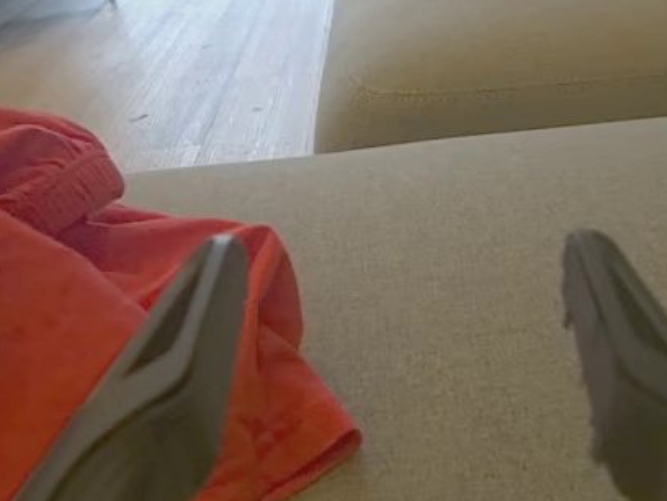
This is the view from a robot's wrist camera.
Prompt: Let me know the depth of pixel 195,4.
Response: 223.8 cm.

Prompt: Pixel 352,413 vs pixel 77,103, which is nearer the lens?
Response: Pixel 352,413.

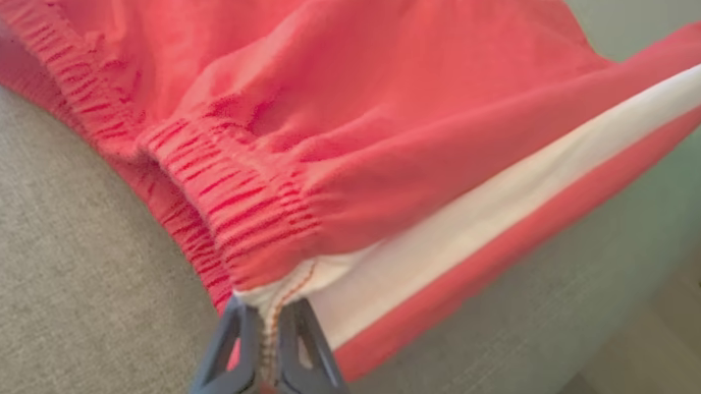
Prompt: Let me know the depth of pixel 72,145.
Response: 17.1 cm.

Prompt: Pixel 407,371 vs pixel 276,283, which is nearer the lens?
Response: Pixel 276,283.

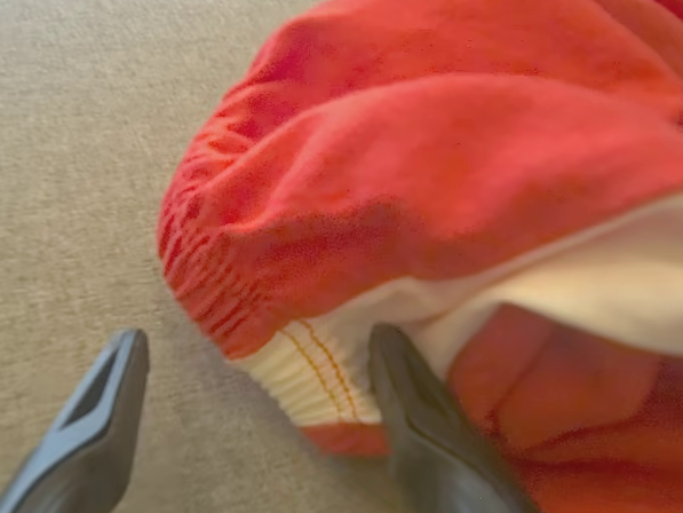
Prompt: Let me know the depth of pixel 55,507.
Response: 6.2 cm.

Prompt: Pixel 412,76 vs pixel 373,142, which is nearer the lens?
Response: Pixel 373,142.

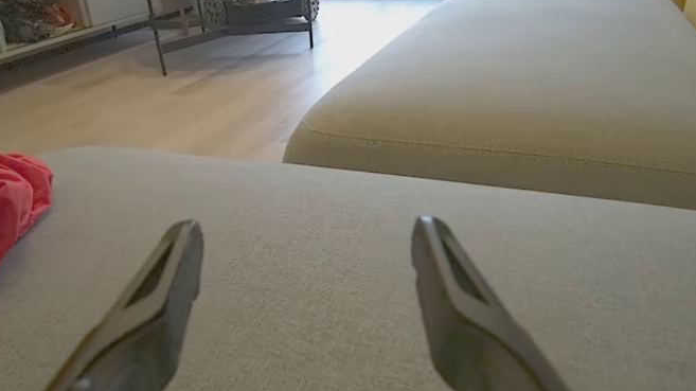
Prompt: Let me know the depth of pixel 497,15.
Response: 109.7 cm.

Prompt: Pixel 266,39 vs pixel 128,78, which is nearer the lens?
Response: Pixel 128,78.

